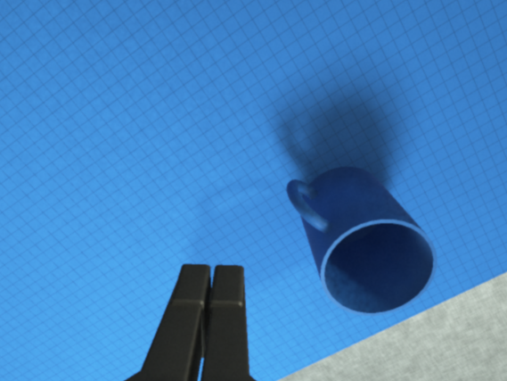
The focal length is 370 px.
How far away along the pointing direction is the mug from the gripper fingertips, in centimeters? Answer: Around 23.9cm.
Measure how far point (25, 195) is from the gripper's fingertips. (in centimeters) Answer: Around 35.2cm.
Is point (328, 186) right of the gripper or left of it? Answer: Right.
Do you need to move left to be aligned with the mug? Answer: No.
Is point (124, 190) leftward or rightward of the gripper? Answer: Left.
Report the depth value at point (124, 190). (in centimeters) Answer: Around 38.4cm.
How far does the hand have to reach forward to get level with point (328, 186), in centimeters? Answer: Around 23.7cm.
